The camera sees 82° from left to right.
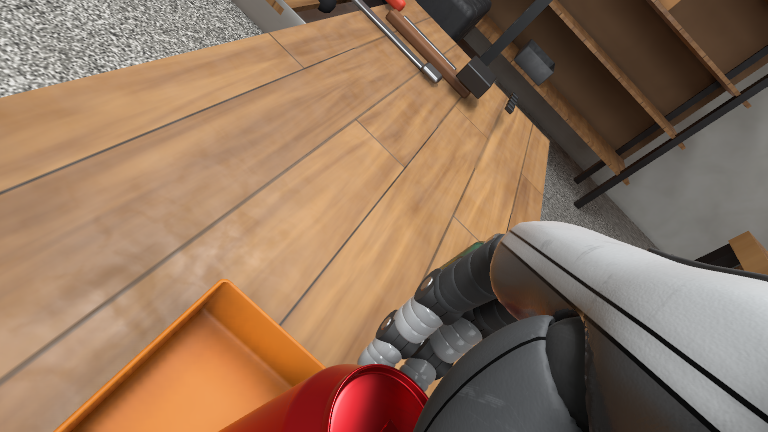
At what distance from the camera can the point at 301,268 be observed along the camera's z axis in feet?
1.788

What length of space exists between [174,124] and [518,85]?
194.70 inches

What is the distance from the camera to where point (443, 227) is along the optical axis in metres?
0.809

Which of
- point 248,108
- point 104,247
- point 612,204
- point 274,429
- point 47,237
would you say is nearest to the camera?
point 274,429

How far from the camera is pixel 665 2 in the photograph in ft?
10.887

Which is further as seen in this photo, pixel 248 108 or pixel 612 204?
pixel 612 204

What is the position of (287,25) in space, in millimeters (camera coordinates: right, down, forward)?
(-517, -1021, 2385)

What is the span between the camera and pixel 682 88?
3.957m

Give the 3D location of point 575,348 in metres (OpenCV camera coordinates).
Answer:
(0.033, 0.023, 0.077)

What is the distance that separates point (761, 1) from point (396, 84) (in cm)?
408.0

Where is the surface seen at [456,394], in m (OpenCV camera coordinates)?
(0.014, 0.034, 0.085)

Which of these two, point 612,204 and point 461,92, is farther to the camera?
point 612,204

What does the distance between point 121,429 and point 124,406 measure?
17 mm

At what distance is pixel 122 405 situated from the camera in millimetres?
349

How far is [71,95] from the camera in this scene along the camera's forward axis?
0.480m

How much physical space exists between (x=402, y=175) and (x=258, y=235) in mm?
357

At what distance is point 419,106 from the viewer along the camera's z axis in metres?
1.050

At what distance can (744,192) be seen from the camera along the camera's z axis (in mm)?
4696

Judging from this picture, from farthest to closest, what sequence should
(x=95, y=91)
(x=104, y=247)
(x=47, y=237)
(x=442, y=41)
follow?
(x=442, y=41)
(x=95, y=91)
(x=104, y=247)
(x=47, y=237)

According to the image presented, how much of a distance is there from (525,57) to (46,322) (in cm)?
398.8

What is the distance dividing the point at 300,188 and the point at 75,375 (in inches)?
13.67

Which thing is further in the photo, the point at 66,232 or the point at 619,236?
the point at 619,236

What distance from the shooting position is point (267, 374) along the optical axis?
43.8cm
